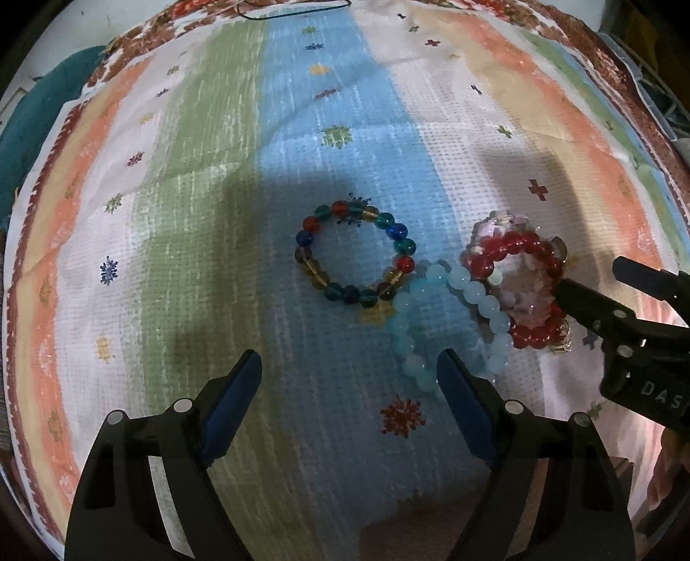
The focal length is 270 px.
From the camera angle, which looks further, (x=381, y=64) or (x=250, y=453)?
(x=381, y=64)

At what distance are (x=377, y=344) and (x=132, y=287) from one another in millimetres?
162

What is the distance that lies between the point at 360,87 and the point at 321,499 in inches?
11.33

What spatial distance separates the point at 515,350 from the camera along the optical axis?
127 millimetres

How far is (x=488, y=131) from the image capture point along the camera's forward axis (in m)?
0.17

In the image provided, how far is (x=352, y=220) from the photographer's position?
0.487ft

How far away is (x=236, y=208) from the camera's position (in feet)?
0.49

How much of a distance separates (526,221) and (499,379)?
0.337 feet

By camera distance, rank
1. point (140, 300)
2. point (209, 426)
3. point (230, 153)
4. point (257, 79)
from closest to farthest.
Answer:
point (209, 426)
point (140, 300)
point (230, 153)
point (257, 79)

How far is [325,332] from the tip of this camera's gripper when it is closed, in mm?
16

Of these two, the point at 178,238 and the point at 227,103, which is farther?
the point at 227,103

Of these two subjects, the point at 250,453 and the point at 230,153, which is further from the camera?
the point at 230,153

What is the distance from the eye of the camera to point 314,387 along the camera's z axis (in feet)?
0.41

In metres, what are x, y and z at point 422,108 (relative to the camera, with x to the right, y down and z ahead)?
(0.058, -0.141, 0.173)

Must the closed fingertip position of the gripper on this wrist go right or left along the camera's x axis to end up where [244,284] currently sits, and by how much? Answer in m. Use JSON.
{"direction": "left", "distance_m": 0.058}

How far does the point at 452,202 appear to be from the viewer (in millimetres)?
150

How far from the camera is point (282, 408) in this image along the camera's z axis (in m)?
0.12

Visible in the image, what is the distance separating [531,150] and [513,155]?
0.089ft

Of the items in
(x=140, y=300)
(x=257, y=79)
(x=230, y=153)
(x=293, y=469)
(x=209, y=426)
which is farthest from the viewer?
(x=257, y=79)

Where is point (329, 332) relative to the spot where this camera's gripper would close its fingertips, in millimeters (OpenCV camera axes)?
(-10, -11, 1)

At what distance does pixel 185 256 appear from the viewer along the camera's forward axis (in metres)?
0.14

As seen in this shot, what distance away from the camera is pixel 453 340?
130 millimetres

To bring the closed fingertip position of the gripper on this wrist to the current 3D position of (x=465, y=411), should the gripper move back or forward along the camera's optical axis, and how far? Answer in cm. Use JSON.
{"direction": "back", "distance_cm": 5.0}

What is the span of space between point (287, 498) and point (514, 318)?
15.9cm

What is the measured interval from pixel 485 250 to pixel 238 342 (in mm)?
147

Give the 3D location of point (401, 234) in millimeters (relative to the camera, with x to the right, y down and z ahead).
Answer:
(28, -28, 141)

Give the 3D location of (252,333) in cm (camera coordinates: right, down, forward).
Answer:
(-5.1, 2.5, 13.0)
